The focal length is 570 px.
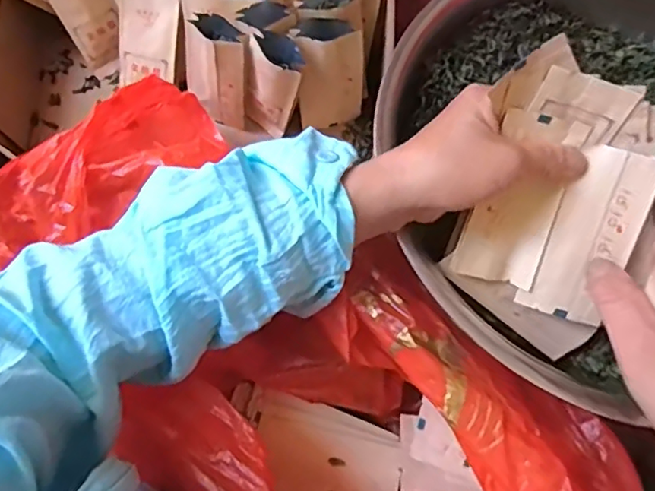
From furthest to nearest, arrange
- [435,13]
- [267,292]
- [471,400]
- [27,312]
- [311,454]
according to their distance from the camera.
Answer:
[311,454]
[435,13]
[471,400]
[267,292]
[27,312]

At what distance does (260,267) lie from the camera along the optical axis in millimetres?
319

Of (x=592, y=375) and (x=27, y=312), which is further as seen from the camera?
(x=592, y=375)

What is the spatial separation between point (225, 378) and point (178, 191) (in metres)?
0.189

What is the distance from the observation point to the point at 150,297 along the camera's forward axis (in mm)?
313

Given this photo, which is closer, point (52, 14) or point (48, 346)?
point (48, 346)

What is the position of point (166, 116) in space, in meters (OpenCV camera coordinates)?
(-0.125, -0.099, 0.417)

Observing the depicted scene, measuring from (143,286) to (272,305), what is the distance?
74mm

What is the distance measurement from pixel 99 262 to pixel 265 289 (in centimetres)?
9.3

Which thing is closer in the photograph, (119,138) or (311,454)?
(119,138)

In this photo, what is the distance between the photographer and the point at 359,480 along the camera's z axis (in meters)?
0.453

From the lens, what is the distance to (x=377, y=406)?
438mm

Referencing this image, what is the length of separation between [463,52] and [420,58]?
39 millimetres

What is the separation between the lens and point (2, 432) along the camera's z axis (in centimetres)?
24.4

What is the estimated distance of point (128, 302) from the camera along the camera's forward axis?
309 mm

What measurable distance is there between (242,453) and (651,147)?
30.0 centimetres

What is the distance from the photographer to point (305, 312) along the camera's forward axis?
37.6 cm

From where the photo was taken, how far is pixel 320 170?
32.7 centimetres

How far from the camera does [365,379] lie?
1.388ft

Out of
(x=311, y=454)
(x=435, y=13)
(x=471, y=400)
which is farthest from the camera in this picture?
(x=311, y=454)

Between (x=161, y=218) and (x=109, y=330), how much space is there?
65mm

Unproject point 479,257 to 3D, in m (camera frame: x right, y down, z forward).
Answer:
(0.095, 0.005, 0.379)

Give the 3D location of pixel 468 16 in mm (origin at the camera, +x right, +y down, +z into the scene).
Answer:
(109, -180, 433)
